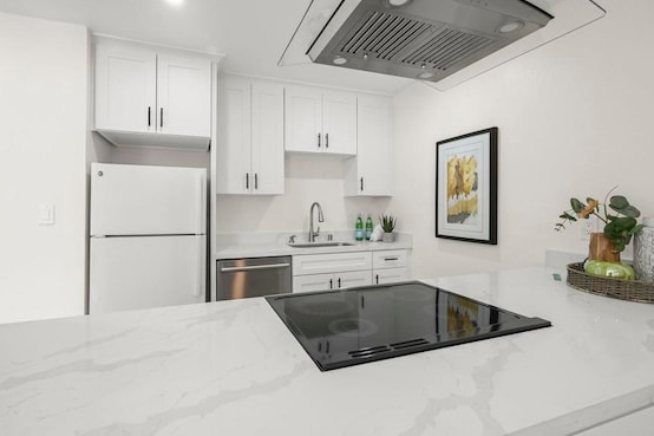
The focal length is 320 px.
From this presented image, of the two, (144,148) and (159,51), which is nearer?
(159,51)

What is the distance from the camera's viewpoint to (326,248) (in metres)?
2.73

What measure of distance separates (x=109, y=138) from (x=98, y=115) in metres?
0.30

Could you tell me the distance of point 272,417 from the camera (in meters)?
0.49

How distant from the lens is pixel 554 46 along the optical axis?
187 cm

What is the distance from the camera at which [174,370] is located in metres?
0.62

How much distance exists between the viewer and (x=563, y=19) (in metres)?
0.98

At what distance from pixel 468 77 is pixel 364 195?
1.91 meters

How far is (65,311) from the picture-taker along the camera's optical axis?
77.9 inches

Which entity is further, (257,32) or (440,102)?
(440,102)

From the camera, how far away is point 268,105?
284cm

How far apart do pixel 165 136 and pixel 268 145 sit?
2.79ft

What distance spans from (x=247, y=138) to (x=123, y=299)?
1555 millimetres

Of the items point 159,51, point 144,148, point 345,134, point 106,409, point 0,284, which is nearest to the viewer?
point 106,409

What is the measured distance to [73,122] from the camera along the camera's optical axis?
6.50ft

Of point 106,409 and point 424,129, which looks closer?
point 106,409

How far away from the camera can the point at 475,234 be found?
2357 millimetres

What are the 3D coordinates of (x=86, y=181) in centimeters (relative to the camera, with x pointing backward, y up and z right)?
(-201, 24, -157)

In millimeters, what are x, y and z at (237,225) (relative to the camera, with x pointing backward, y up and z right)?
(-3010, -66, -854)

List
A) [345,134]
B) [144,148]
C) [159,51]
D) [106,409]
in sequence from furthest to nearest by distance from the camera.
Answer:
[345,134] → [144,148] → [159,51] → [106,409]

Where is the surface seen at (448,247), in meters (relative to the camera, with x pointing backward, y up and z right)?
(-2.65, -0.24, 0.97)

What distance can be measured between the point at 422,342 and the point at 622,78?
1727 millimetres

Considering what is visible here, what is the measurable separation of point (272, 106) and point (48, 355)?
2543 mm
